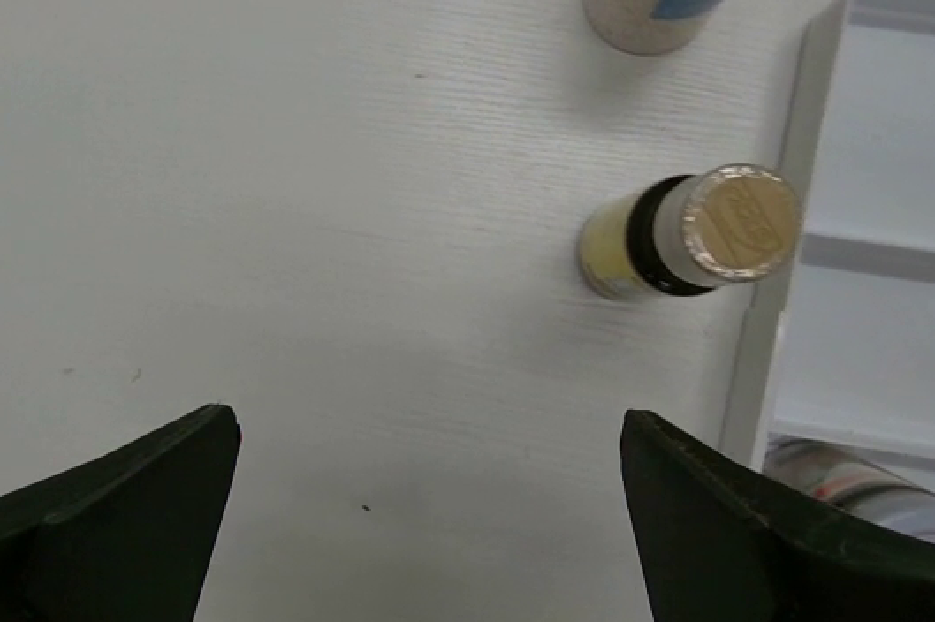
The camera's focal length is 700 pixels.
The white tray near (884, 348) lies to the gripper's right.
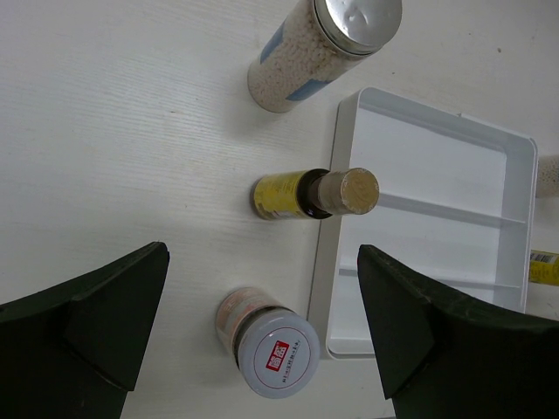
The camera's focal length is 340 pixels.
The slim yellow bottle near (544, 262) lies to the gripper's right.
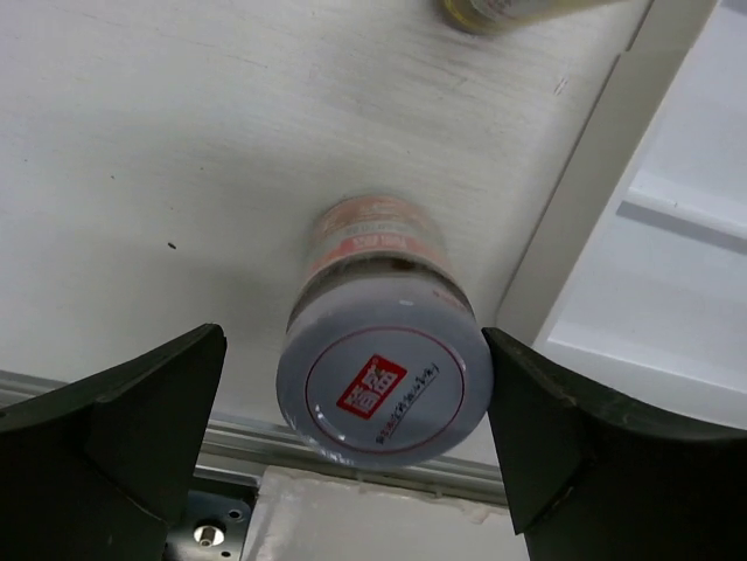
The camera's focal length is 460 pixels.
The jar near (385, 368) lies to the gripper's right.
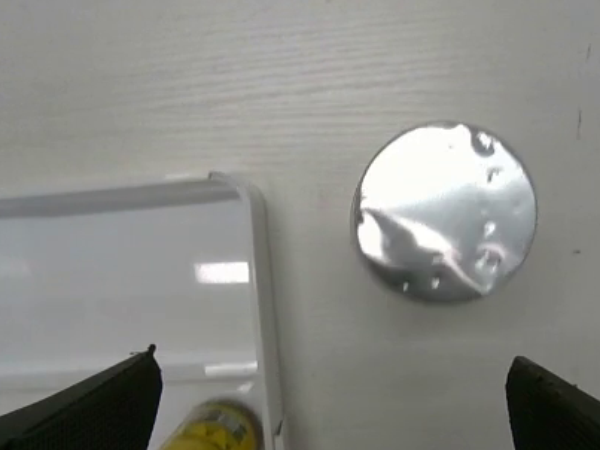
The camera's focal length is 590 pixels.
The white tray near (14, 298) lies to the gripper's left.
